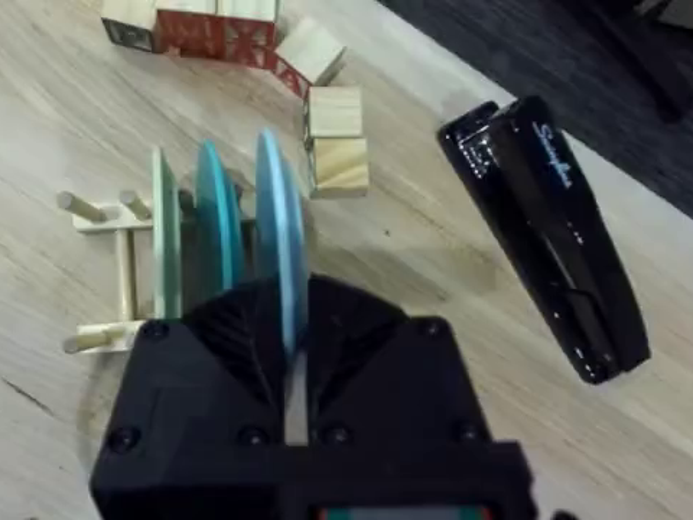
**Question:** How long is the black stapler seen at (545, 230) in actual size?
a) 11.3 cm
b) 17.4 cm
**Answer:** b

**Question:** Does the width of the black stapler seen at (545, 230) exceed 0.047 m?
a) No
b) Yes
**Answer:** b

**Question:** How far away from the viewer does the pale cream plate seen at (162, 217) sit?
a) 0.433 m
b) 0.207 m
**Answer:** b

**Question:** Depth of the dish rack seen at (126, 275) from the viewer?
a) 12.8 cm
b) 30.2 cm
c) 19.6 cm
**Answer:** b

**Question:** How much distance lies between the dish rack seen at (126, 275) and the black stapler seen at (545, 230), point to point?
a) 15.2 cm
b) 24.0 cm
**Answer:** b

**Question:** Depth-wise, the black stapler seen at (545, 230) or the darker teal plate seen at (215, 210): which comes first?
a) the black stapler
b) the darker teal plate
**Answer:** b

